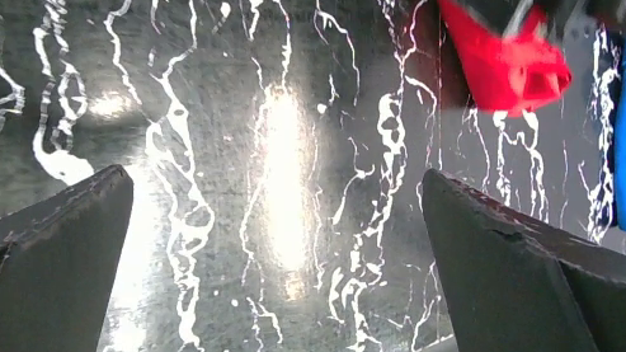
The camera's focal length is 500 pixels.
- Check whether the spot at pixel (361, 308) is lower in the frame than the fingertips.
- yes
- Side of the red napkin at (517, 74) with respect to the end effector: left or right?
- right
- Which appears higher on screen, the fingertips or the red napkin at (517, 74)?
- the red napkin at (517, 74)
